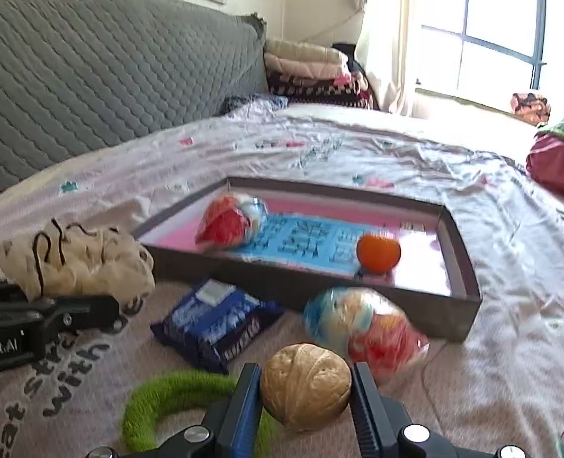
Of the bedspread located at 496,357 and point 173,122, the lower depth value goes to the bedspread located at 496,357.
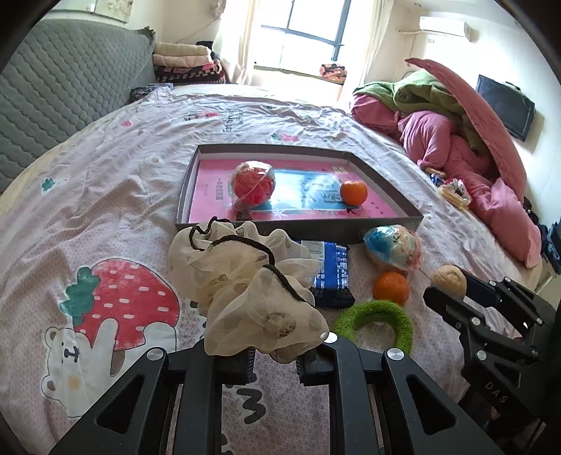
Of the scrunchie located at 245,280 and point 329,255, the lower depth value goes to the scrunchie located at 245,280.
